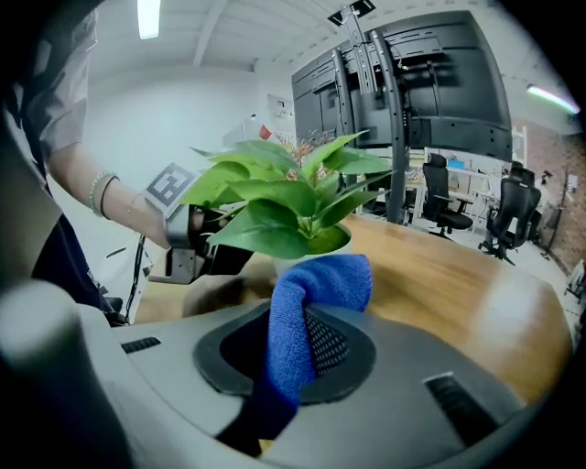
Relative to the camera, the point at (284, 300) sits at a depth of 9.2 cm.
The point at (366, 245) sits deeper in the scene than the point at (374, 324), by 20.8 cm.
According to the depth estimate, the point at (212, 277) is 22.7 cm from the camera.
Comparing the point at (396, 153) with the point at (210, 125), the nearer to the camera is the point at (396, 153).
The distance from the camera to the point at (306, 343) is 7.8 cm.
